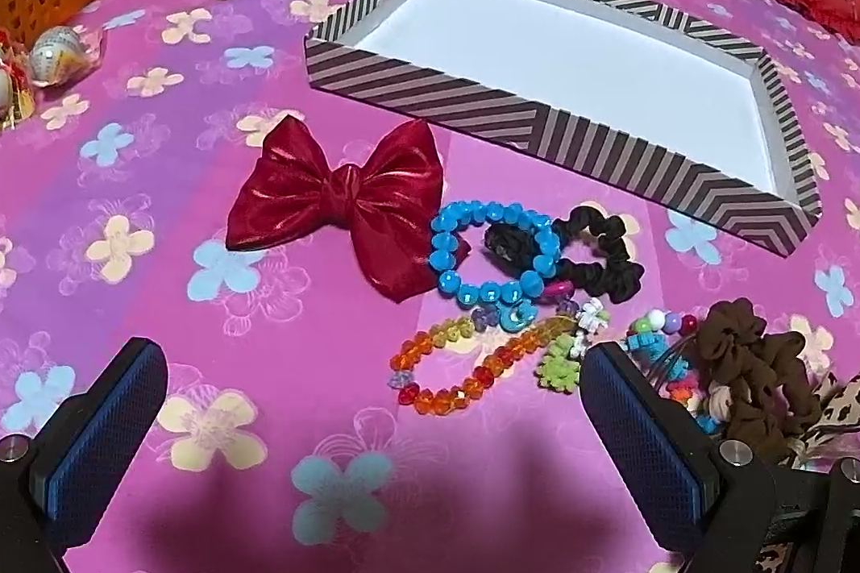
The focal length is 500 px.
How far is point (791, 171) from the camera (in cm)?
24.0
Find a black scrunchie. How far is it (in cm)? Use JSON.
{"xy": [605, 245], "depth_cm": 21.5}
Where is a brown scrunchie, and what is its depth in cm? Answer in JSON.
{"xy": [754, 379], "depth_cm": 14.7}
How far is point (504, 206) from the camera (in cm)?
23.7
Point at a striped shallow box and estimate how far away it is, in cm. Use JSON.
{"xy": [549, 125], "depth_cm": 24.8}
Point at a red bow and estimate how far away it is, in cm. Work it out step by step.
Pixel: (334, 201)
Opposite edges: (233, 201), (437, 213)
Apparent size = √((437 - 233)² + (213 - 201)²) = 204 px
True size ≈ 9.6 cm
Distance from the camera = focal length × true size / apparent size = 500 × 9.6 / 204 = 23.5 cm
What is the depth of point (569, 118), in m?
0.239
